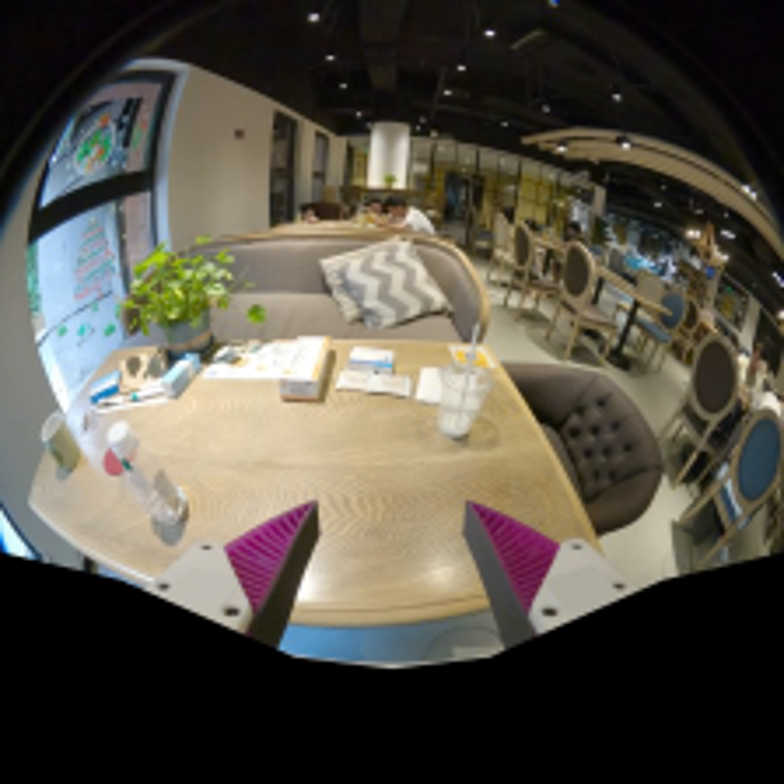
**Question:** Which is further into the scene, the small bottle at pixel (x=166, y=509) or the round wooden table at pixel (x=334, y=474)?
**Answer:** The round wooden table, I'd say.

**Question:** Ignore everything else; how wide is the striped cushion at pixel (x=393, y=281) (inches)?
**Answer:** 17.3 in, roughly.

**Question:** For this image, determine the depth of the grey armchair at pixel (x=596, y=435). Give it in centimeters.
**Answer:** The grey armchair at pixel (x=596, y=435) sits about 77.5 cm away.

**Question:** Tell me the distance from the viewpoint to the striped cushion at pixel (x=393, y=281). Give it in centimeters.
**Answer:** 129.8 cm or so.

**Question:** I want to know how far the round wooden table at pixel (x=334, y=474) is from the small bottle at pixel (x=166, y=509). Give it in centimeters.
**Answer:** Roughly 25.9 cm.

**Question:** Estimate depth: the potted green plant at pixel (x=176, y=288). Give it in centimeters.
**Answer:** Around 49.8 cm.

